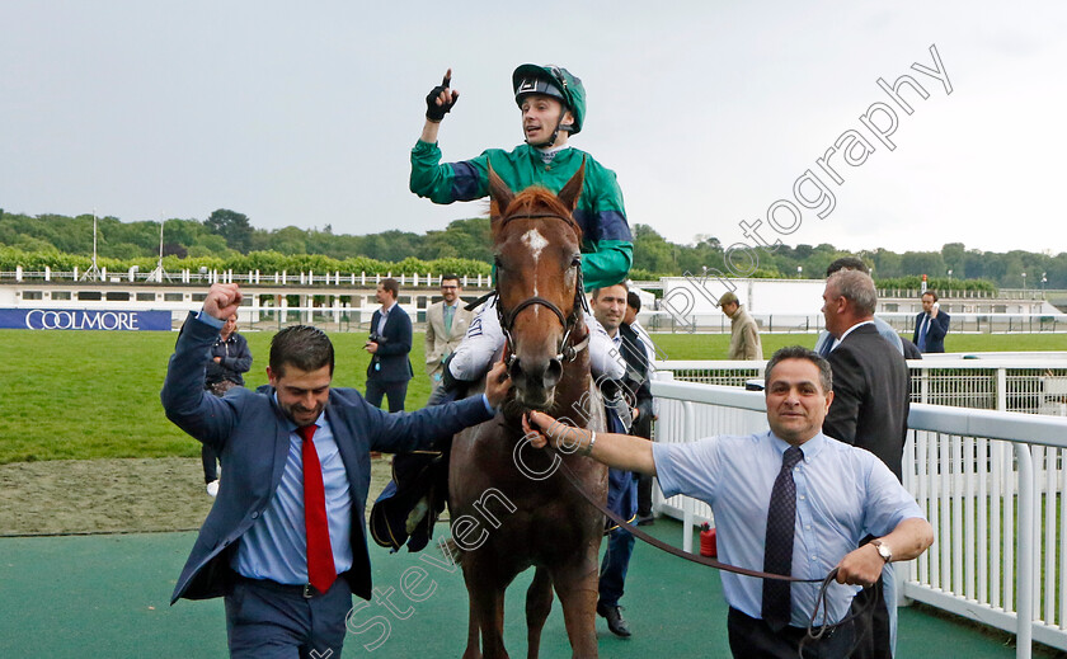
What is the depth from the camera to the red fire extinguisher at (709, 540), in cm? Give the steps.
Edges: (707, 522), (706, 557)
Actual span parallel to the image plane ≈ 22.7 cm
Apparent span = sqrt((707 - 706)^2 + (557 - 522)^2) = 35 px
Focal length ≈ 910 px
Depth = focal length * actual span / apparent span = 910 * 22.7 / 35 = 590.2 cm
